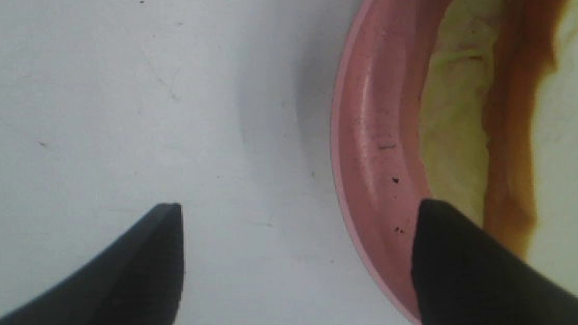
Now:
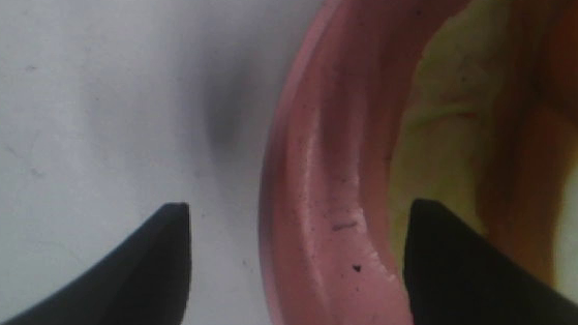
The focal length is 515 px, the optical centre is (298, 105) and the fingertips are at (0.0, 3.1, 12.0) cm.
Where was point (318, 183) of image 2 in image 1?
[369, 112]
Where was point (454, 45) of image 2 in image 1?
[466, 8]
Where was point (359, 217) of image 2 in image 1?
[397, 141]
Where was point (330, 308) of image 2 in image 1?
[376, 207]
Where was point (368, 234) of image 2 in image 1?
[403, 154]
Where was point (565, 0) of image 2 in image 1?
out of view
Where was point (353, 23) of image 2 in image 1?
out of view
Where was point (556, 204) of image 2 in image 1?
[531, 105]
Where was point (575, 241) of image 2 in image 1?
[545, 132]
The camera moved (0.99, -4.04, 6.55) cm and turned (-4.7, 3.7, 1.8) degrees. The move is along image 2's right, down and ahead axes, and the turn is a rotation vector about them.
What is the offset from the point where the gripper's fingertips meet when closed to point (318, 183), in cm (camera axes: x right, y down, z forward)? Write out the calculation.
In image 1: (369, 112)
Lens distortion: small
Corrected for the turn = (369, 112) rotated by (4.7, -3.7, -1.8) degrees = (335, 68)
Disparity in y = 68 - 183 = -115 px
Pixels from centre = 68 - 105 = -37 px
Depth = (focal length * move down - pixels from centre * move ahead) / disparity = (515 * (-4.04) - (-37) * 6.55) / (-115) = (-2080.6 - (-242.35)) / (-115) = -1838.25 / (-115) = 16.0 cm
Right of the camera = (x - centre x) * depth / focal length = (318 - 298) * 16.0 / 515 = 0.6 cm
Down from the camera = (y - centre y) * depth / focal length = (183 - 105) * 16.0 / 515 = 2.4 cm
Offset = (right, down, depth) - fingertips = (0.6, 2.4, 16.0) - (0.0, 3.1, 12.0) = (0.6, -0.7, 4.0) cm
Between the fingers? no
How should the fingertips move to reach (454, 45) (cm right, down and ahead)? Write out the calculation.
In image 1: (466, 8)
Lens distortion: small
Corrected for the turn = (466, 8) rotated by (4.7, -3.7, -1.8) degrees = (429, -39)
Disparity in y = -39 - 45 = -84 px
Pixels from centre = -39 - 105 = -144 px
Depth = (focal length * move down - pixels from centre * move ahead) / disparity = (515 * (-4.04) - (-144) * 6.55) / (-84) = (-2080.6 - (-943.2)) / (-84) = -1137.4 / (-84) = 13.5 cm
Right of the camera = (x - centre x) * depth / focal length = (454 - 298) * 13.5 / 515 = 4.1 cm
Down from the camera = (y - centre y) * depth / focal length = (45 - 105) * 13.5 / 515 = -1.6 cm
Offset = (right, down, depth) - fingertips = (4.1, -1.6, 13.5) - (0.0, 3.1, 12.0) = (4.1, -4.7, 1.5) cm
Between the fingers? no
